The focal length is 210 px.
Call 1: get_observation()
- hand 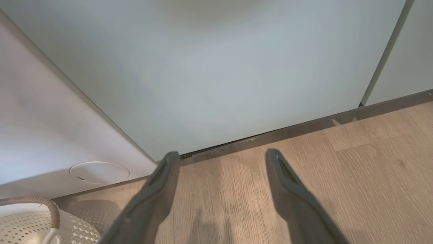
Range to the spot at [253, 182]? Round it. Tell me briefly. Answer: Maybe 17 inches.
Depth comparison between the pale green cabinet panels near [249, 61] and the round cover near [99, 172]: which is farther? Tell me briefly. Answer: The round cover, I'd say.
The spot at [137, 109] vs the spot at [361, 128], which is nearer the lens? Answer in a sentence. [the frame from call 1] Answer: The nearer one is the spot at [137, 109].
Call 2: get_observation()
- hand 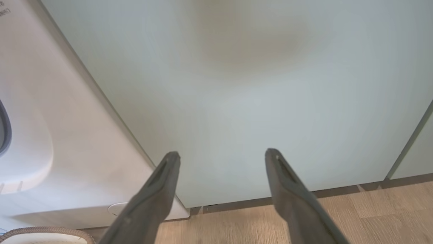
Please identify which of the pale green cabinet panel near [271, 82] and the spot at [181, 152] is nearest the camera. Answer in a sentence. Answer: The pale green cabinet panel near [271, 82] is closest.
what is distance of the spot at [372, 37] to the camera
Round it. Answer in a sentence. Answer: It's roughly 8 inches from the lens.
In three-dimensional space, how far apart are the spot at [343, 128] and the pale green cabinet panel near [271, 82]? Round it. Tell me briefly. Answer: Estimated: 6 inches.
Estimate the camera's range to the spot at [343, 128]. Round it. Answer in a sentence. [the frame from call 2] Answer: It's 12 inches away.
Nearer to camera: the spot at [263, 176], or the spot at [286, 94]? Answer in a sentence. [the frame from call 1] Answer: The spot at [286, 94] is nearer.
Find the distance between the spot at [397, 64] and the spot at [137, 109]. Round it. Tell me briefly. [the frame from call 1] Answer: roughly 16 inches
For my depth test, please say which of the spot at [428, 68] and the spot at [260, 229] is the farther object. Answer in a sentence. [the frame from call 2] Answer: The spot at [260, 229] is further away.
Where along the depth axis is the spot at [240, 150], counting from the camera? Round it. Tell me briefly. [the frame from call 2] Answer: Roughly 13 inches.
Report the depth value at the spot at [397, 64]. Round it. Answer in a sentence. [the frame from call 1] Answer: It's roughly 12 inches from the lens.
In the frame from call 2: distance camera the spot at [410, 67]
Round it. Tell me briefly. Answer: 9 inches or so.
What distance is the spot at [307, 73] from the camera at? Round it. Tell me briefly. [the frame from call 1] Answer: Estimated at 12 inches.
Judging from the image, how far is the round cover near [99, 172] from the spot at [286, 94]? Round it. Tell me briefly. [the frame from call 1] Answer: approx 15 inches
